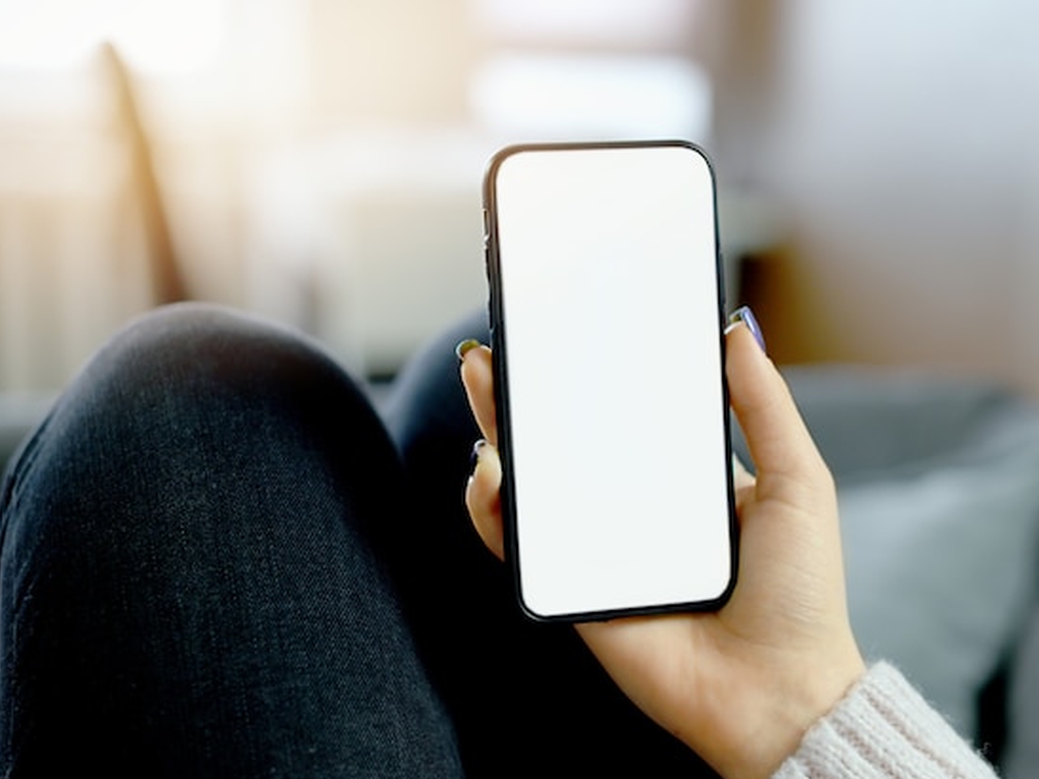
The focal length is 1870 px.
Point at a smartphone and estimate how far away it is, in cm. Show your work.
Location: (610, 377)
Edge pixels: (595, 145), (625, 612)
Apparent size = √((625 − 595)² + (612 − 145)²) = 468 px
Physical size ≈ 14.3 cm
Distance = focal length × physical size ÷ apparent size = 1870 × 14.3 ÷ 468 = 57.1 cm
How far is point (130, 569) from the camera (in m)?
0.591
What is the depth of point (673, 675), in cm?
58.3
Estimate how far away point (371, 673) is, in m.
0.588
